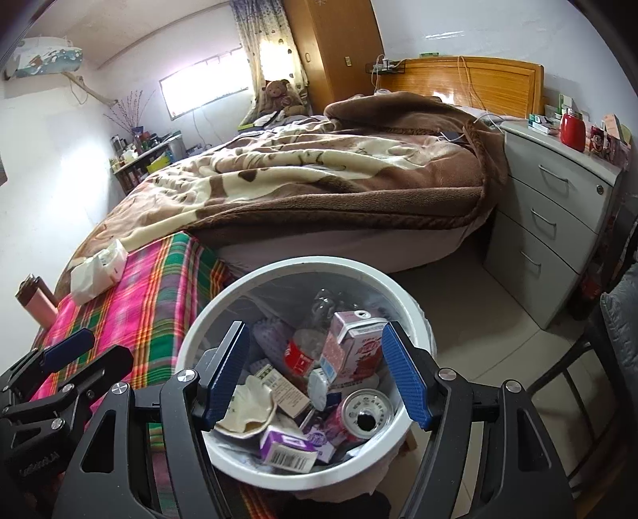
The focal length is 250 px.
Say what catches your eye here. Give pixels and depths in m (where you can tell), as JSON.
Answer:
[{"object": "pink bottle", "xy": [36, 303]}, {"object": "white crumpled bag", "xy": [99, 267]}, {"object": "pink drink carton", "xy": [359, 339], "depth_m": 0.203}, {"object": "can", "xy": [367, 411], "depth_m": 0.182}, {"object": "white trash bin", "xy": [207, 319], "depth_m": 0.257}, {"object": "crumpled cream bag", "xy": [247, 407], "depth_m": 0.216}]

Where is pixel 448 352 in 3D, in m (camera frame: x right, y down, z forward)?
(0.410, 0.261, 0.628)

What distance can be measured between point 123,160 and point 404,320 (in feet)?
9.04

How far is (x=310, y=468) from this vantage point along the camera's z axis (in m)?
0.14

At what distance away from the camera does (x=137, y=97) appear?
164.4cm

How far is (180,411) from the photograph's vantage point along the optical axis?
0.06 metres

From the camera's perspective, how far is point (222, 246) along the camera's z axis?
50.5 cm

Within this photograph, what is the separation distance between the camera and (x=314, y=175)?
1.929ft

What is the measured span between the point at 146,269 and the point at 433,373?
45.4 cm

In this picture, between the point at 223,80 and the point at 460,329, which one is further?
the point at 223,80

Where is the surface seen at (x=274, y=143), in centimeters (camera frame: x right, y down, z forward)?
(-15.6, -49.5, 90.5)

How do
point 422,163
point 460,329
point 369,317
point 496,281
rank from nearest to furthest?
point 369,317 < point 422,163 < point 460,329 < point 496,281

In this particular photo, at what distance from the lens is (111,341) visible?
25.6 centimetres

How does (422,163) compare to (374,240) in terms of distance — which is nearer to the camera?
(374,240)

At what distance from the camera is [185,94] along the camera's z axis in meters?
1.85

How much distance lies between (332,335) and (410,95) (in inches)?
38.03

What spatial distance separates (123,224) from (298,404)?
954 mm

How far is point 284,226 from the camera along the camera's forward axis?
0.50 m
